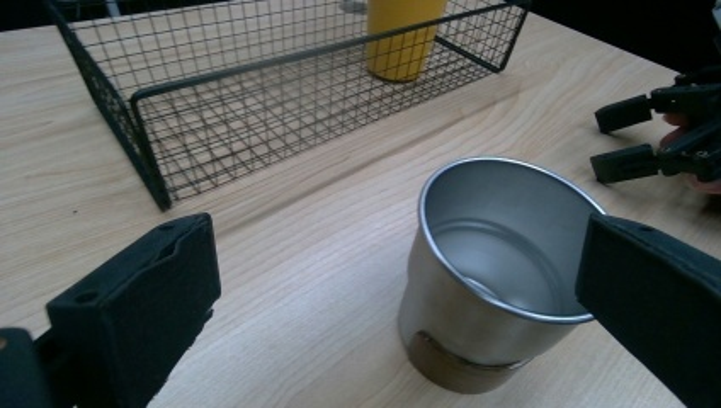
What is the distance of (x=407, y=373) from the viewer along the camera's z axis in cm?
17.9

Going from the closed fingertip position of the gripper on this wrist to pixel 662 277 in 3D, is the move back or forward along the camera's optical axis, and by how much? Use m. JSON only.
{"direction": "back", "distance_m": 0.046}

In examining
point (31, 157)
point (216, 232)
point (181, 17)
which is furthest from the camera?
point (181, 17)

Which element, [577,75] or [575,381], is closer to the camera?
[575,381]

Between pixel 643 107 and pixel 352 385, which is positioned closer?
pixel 352 385

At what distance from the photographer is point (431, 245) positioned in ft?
0.410

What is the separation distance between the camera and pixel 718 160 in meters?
0.240

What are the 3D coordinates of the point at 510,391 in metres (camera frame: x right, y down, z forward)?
(0.073, 0.091, 0.178)

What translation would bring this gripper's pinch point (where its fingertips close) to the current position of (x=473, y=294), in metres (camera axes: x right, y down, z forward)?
(0.026, 0.021, 0.001)

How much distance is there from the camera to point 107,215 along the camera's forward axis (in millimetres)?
223

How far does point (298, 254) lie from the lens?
0.720 feet

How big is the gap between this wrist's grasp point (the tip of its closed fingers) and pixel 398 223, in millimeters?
132

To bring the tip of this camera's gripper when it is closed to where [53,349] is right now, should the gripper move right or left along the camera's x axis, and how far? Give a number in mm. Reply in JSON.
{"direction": "left", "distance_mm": 56}

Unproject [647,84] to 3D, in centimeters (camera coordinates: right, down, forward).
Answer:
(33.9, -14.2, 43.3)

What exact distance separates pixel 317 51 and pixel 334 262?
12.8 centimetres

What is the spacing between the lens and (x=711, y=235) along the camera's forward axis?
267 mm

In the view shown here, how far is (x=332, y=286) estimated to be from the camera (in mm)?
207

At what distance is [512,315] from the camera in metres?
0.113

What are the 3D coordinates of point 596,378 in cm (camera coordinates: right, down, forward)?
(12.0, 8.9, 18.6)

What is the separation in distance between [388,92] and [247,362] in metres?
0.269

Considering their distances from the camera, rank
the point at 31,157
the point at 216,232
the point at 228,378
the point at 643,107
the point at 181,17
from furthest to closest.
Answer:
the point at 181,17
the point at 643,107
the point at 31,157
the point at 216,232
the point at 228,378

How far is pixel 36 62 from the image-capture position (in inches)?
12.95

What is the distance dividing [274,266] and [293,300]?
0.97 inches

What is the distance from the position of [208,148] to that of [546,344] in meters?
0.247

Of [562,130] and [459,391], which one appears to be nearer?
[459,391]

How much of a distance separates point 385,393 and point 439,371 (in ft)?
0.093

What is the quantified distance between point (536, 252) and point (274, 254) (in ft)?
0.465
